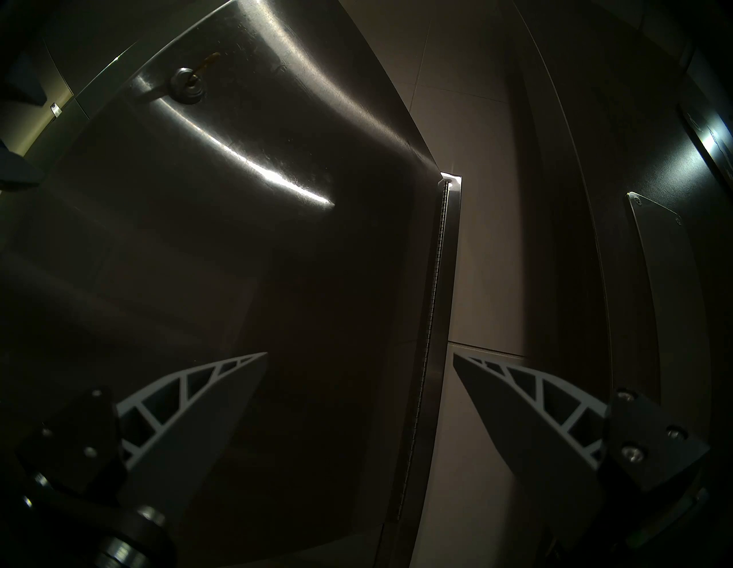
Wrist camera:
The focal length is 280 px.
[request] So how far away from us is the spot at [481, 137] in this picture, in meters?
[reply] 0.553 m
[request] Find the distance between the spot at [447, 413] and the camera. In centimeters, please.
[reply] 34.4 cm
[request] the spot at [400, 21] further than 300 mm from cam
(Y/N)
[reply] Y
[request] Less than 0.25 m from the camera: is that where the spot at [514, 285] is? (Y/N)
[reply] N
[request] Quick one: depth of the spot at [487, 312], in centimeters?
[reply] 39.9 cm
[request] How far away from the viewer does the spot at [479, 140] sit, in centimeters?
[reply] 54.9 cm
